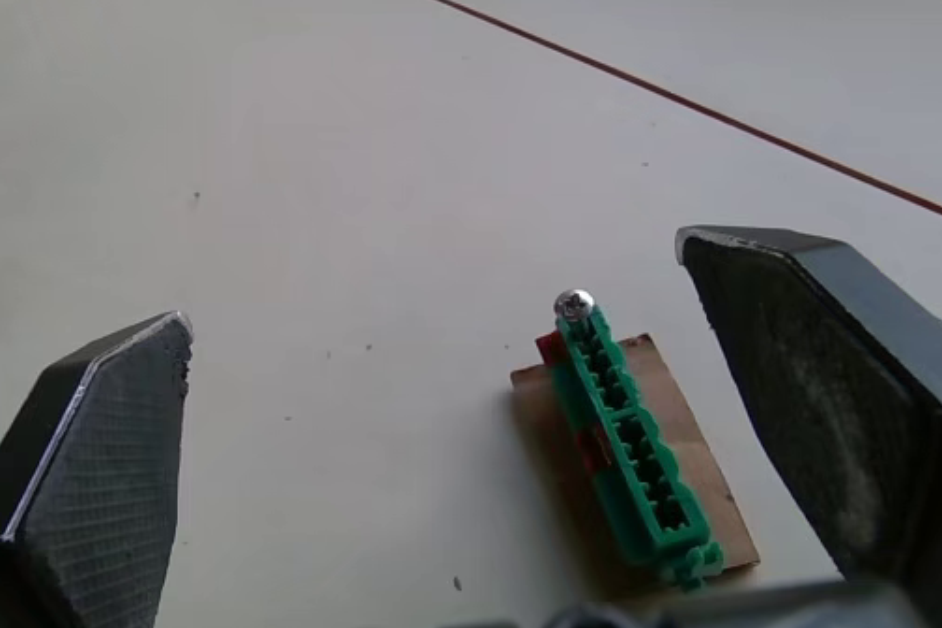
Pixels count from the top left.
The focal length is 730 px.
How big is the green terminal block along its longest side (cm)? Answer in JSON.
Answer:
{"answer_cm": 4.6}
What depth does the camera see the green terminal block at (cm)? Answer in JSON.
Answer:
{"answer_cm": 10.3}
